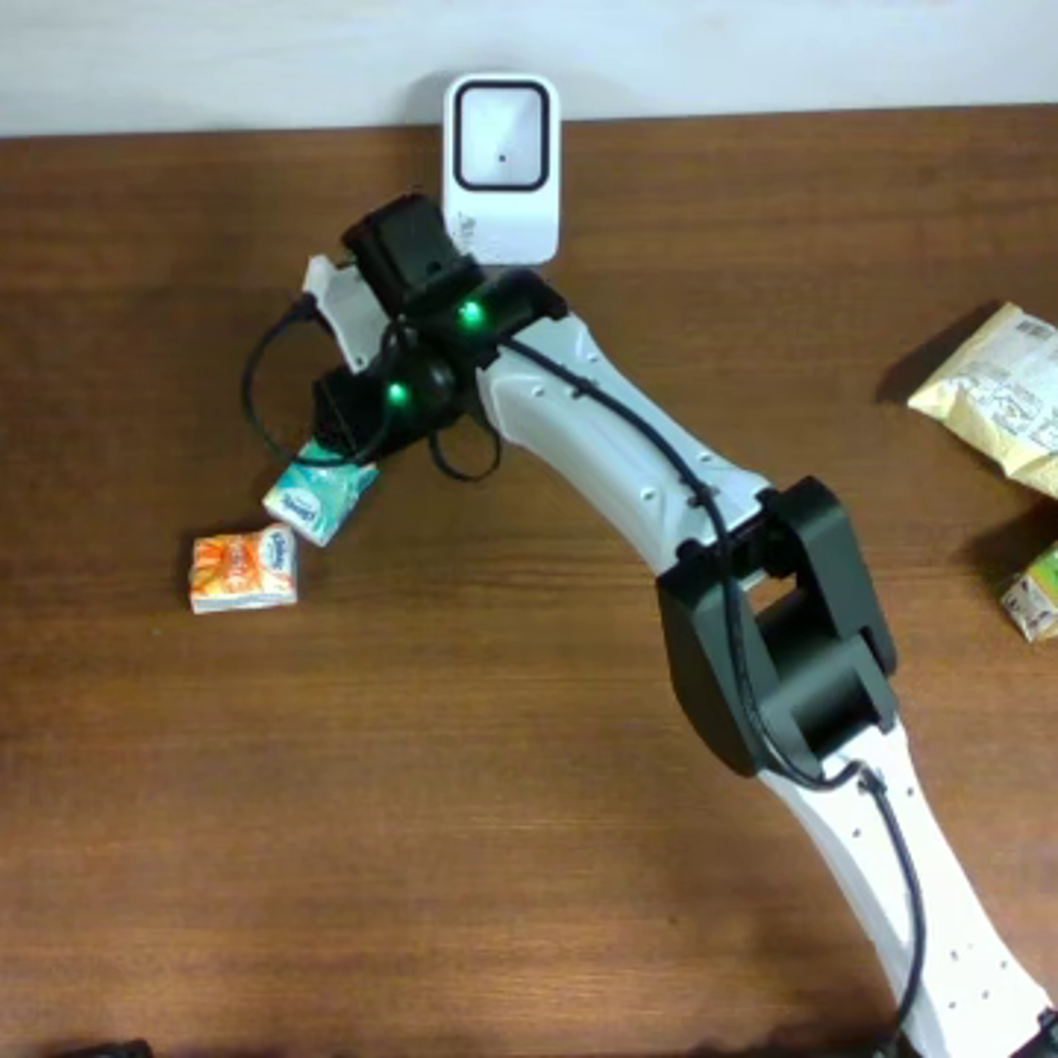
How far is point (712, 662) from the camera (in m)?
0.594
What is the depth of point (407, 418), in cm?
86.0
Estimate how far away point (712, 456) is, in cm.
63.6
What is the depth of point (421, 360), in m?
0.735
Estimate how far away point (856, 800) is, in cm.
63.9
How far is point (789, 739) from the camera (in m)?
0.621
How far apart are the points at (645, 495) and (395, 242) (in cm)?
24.4
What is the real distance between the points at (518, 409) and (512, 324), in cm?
5.0
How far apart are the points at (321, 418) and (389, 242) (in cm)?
19.3
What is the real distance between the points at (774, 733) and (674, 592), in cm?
9.0
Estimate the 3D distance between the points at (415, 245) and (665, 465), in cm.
23.3
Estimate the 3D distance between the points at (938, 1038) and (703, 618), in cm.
27.0
